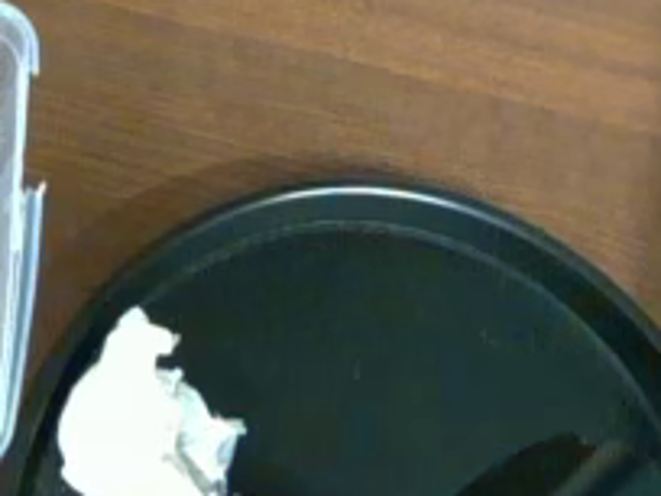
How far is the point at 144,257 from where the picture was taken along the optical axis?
474 mm

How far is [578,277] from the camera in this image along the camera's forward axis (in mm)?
557

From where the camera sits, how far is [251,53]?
556mm

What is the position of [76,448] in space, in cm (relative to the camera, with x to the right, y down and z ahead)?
(-11.1, 8.8, 44.5)

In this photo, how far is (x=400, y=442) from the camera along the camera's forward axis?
50.8cm

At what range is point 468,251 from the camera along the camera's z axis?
55.4 centimetres

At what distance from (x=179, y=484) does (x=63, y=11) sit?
0.244m

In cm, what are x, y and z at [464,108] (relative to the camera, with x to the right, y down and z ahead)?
(6.9, -7.4, 59.3)

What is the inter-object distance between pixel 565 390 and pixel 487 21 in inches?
8.29

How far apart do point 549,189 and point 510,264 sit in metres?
0.058

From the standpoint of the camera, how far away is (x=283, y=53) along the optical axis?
563 millimetres

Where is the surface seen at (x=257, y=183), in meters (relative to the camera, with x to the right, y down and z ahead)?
(-0.038, -0.032, 0.532)

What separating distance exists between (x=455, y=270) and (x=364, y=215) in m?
0.056

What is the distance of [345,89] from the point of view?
1.869 ft

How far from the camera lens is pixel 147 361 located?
0.470 metres

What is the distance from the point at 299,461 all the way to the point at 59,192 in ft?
0.556

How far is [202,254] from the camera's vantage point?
1.628 feet

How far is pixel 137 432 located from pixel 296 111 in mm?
191

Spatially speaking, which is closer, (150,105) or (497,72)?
(150,105)
